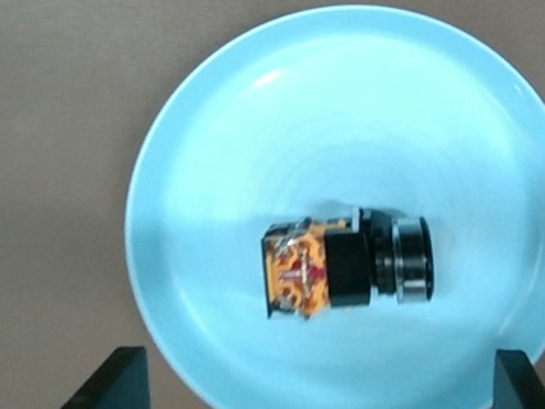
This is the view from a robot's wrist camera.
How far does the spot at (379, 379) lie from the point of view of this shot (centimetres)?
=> 26.4
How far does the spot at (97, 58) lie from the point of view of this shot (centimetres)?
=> 25.7
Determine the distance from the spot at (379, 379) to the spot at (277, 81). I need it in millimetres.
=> 139
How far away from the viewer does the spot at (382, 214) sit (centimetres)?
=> 25.1
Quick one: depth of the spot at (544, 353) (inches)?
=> 10.3
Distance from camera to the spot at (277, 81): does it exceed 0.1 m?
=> yes
